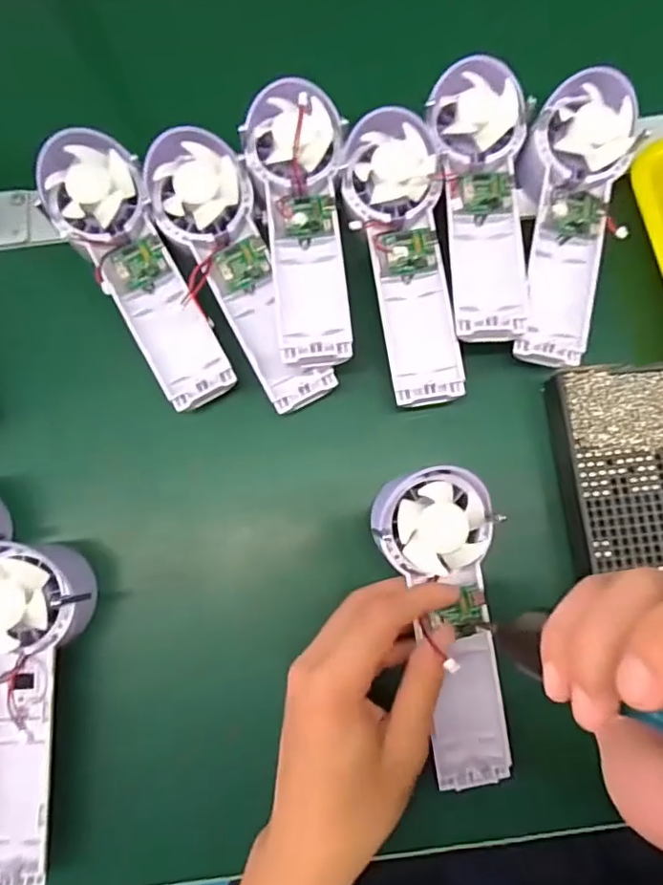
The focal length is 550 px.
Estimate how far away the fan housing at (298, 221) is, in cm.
33.7
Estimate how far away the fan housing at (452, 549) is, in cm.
30.9
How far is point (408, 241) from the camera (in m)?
0.32
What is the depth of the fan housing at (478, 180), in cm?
33.7
